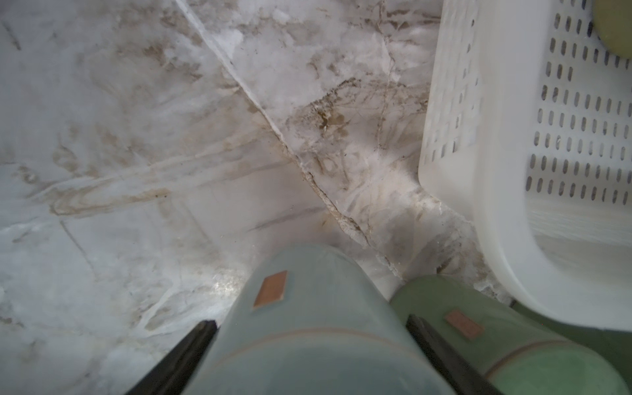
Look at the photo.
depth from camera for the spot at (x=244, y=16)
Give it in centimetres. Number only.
14.6

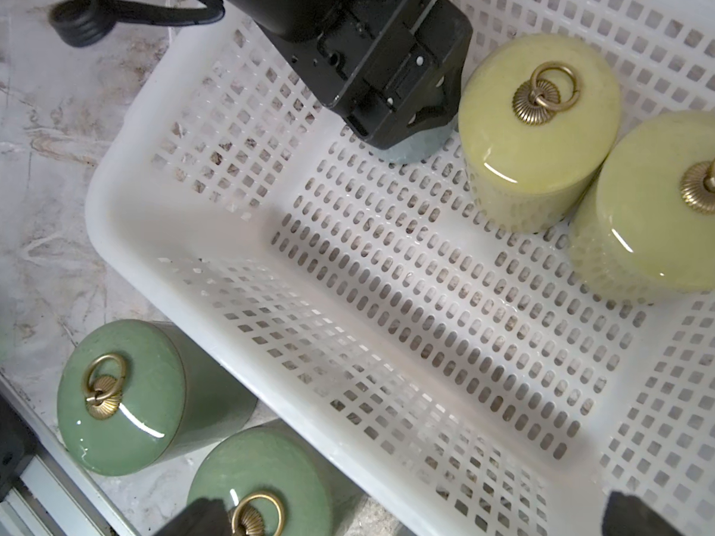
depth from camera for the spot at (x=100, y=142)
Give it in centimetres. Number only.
40.1

